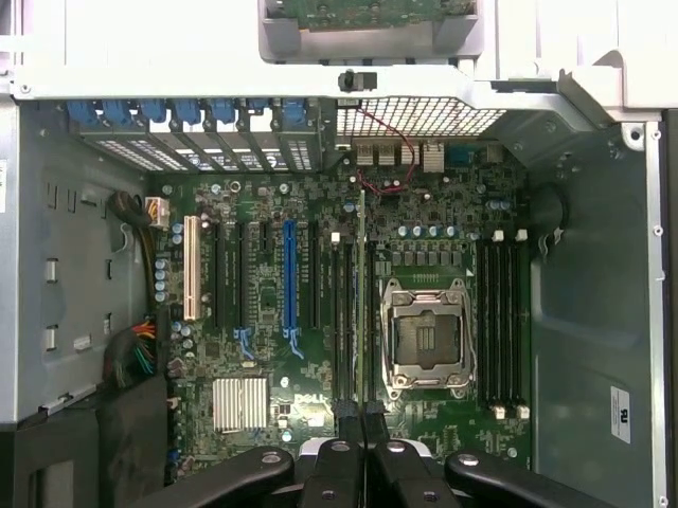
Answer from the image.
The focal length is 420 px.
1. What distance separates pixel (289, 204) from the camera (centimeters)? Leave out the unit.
36.1
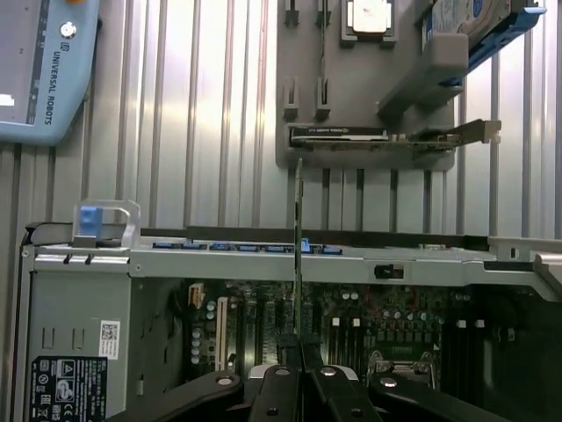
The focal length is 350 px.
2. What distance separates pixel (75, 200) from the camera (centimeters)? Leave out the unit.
39.3
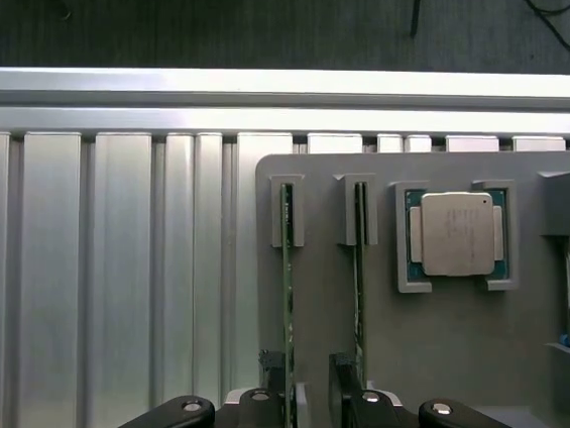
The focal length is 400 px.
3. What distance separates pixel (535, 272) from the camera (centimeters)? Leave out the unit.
21.7
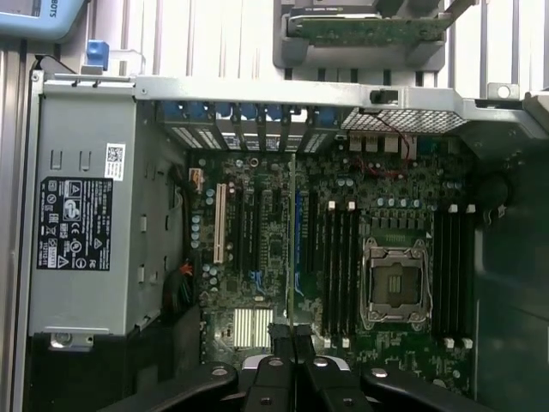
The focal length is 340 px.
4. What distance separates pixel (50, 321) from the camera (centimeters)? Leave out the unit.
23.0
